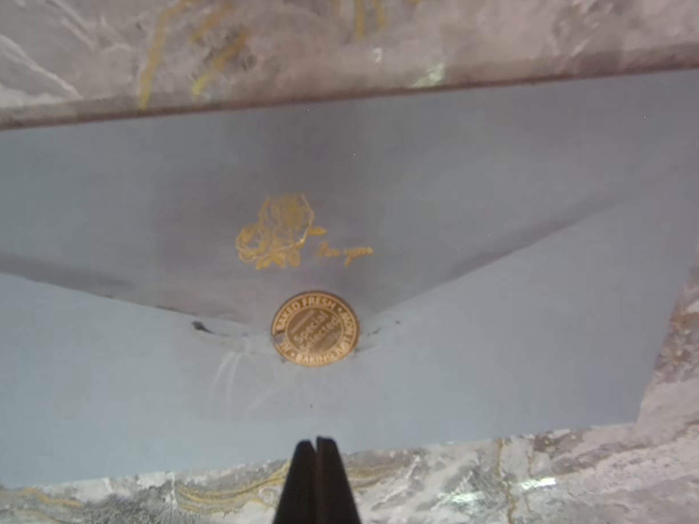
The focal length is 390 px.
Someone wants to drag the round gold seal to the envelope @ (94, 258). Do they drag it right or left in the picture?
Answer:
left
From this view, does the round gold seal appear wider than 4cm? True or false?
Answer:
false
